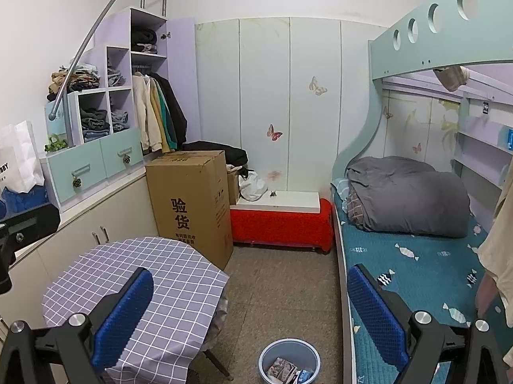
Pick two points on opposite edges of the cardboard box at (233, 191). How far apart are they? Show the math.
Physical size ≈ 25.5 cm
Edge pixels: (232, 172), (235, 204)
Size in pixels = √((235 - 232)² + (204 - 172)²) = 32 px
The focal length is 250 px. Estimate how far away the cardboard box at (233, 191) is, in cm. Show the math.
Depth = focal length · physical size / size in pixels = 250 · 25.5 / 32 = 199.2 cm
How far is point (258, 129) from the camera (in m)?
1.977
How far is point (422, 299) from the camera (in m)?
0.816
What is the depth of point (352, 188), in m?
1.550
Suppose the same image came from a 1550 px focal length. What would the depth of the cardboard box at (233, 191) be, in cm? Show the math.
Depth = focal length · physical size / size in pixels = 1550 · 25.5 / 32 = 1235.2 cm
